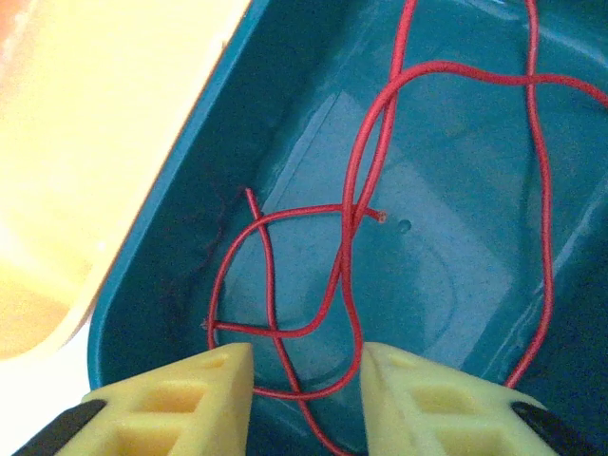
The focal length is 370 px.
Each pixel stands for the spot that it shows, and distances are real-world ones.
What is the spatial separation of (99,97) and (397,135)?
0.156 meters

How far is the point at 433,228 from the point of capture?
17.0 cm

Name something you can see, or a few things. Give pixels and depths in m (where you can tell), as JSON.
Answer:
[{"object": "tray floor", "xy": [456, 275], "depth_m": 0.168}, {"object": "red cable", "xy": [347, 237]}]

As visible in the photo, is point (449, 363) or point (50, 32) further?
point (50, 32)

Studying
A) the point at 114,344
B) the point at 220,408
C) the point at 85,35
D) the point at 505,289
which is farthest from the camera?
the point at 85,35

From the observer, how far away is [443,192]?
170 mm

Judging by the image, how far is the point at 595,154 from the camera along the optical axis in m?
0.158

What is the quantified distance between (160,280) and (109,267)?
0.078ft

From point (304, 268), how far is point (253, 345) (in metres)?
0.046

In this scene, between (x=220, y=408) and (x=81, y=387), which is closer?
(x=220, y=408)

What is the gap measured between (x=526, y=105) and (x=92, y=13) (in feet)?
0.726

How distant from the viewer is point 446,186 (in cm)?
17.0

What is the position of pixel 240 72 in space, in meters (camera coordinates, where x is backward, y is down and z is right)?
(-0.127, -0.053, -0.021)

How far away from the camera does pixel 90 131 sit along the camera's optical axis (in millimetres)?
197

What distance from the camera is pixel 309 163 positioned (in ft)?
0.591

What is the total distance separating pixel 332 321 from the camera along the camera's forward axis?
178mm

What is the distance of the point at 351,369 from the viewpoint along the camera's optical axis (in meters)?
0.172

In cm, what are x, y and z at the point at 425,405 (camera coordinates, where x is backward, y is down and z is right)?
(-7.2, 3.5, 2.4)
